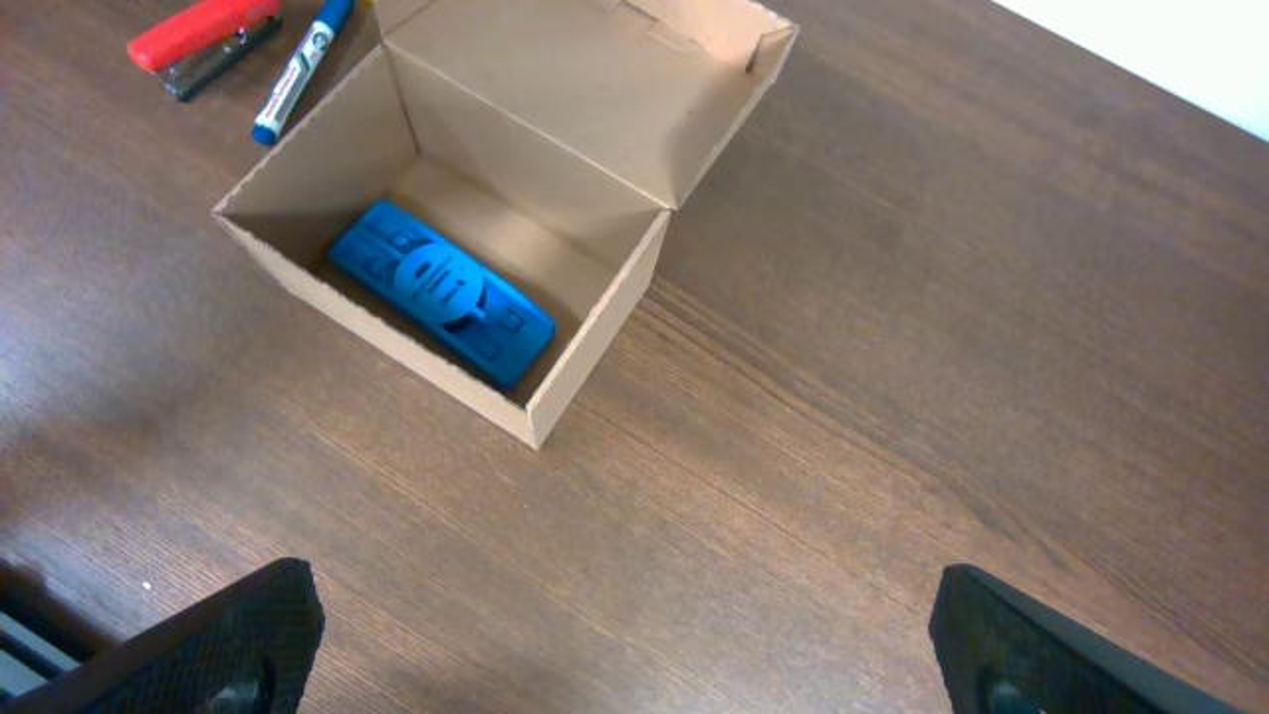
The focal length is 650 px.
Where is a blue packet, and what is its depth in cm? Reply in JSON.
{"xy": [389, 250], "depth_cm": 40.2}
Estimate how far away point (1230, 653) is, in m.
0.401
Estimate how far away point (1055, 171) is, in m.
0.502
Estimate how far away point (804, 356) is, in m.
0.434
